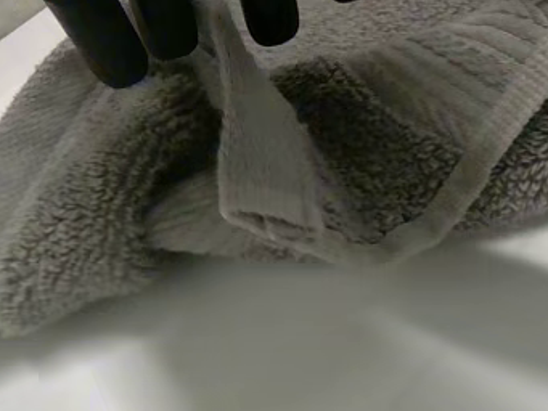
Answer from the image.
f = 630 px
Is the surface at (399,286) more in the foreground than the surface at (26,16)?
Yes

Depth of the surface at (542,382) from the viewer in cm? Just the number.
11.7

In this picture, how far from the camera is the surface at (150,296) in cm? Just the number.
19.2

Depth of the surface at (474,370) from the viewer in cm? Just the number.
12.5

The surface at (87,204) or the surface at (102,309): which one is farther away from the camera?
surface at (102,309)

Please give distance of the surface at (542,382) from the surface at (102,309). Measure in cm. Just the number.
13.2

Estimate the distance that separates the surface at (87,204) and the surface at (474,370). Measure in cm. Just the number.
10.5

